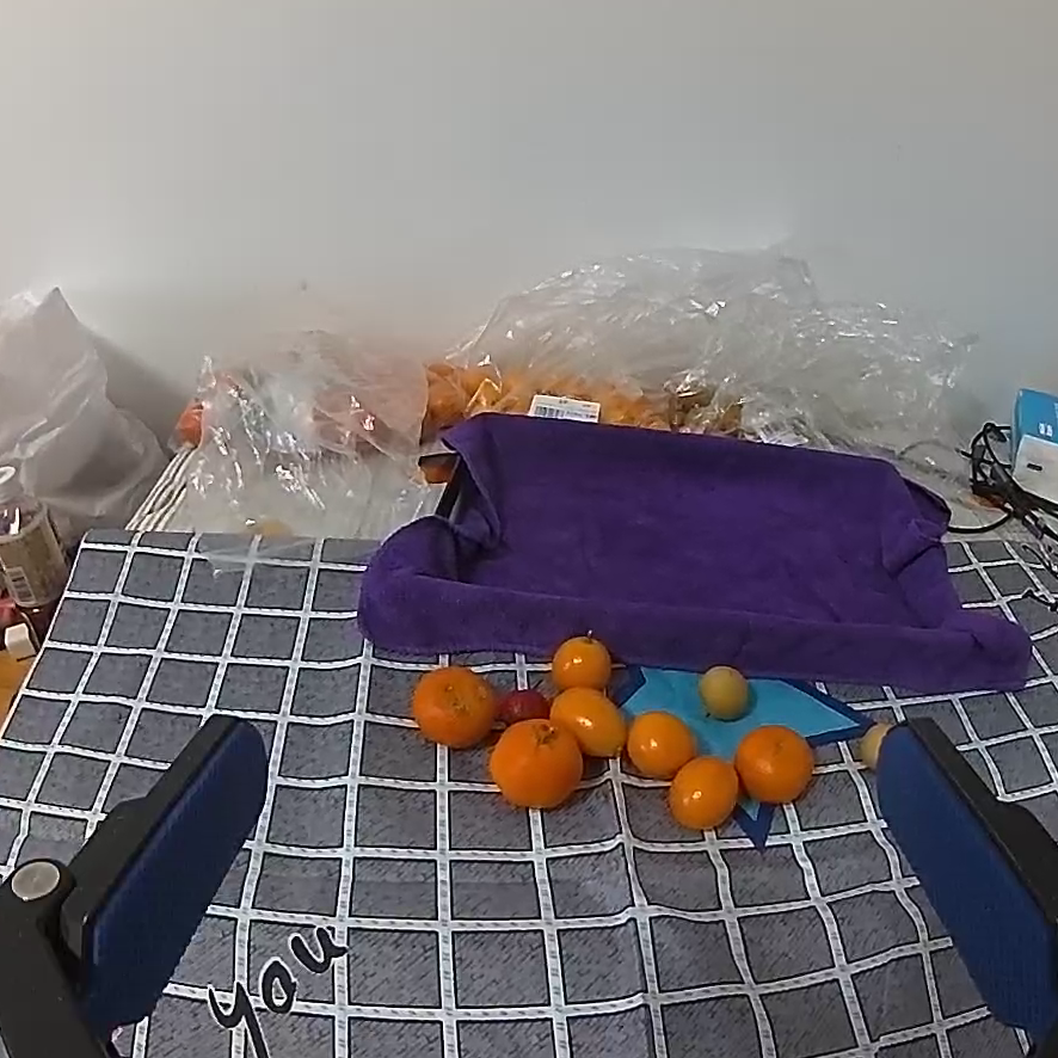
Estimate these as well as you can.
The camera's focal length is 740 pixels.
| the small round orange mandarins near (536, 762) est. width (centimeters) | 4.3 |
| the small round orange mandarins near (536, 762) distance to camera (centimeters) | 31.0 |
